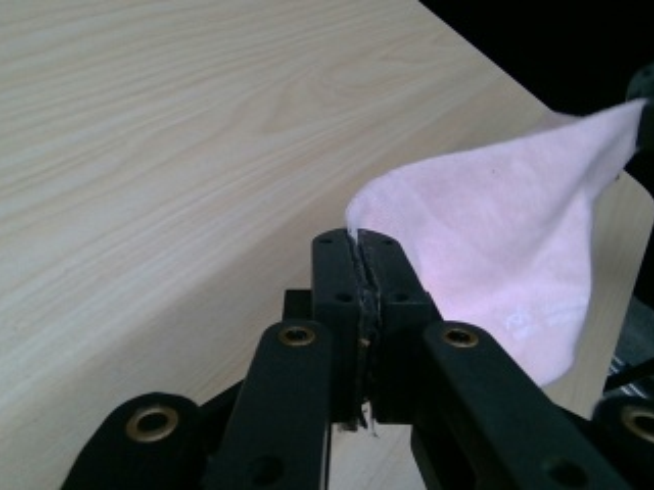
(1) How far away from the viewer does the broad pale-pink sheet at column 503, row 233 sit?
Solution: 0.132 m
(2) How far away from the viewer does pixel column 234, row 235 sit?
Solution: 0.214 m
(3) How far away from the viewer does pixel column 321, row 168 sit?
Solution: 0.265 m
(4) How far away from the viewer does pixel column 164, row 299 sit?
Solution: 0.184 m
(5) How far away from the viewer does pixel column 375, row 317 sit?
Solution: 0.083 m
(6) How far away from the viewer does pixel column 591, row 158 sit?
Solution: 0.153 m
